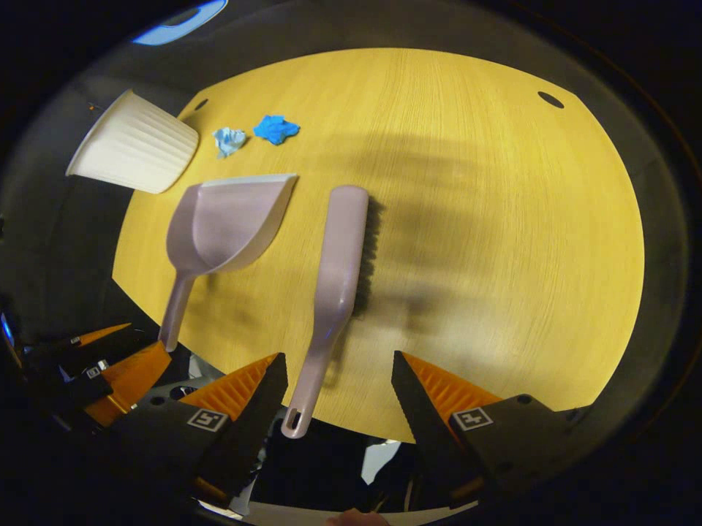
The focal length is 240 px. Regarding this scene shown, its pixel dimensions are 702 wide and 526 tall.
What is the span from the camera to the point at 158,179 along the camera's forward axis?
318mm

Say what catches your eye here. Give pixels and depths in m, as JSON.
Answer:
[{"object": "dustpan", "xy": [226, 226], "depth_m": 0.303}, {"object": "broom", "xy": [338, 270], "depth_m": 0.198}]

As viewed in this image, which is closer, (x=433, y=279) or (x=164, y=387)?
(x=433, y=279)

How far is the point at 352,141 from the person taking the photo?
0.883 feet

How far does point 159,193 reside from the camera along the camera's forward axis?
0.386 metres

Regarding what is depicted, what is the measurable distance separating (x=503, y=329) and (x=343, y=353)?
18.0 centimetres

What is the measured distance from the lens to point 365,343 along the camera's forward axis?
0.784 feet

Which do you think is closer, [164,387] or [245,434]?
[245,434]

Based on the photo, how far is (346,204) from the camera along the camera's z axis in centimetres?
20.1

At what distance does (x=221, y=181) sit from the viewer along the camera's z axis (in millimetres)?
312

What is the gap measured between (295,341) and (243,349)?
0.299 ft

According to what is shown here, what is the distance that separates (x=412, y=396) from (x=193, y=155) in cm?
55.9

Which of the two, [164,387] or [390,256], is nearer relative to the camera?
[390,256]

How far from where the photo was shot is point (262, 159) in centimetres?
30.4

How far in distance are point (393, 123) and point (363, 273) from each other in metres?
0.230

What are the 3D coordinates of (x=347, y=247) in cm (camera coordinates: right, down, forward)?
(-0.3, -1.5, 19.8)

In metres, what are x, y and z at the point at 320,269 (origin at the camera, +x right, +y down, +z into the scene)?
(-0.026, 0.007, 0.203)

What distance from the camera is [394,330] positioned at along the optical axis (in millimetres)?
233
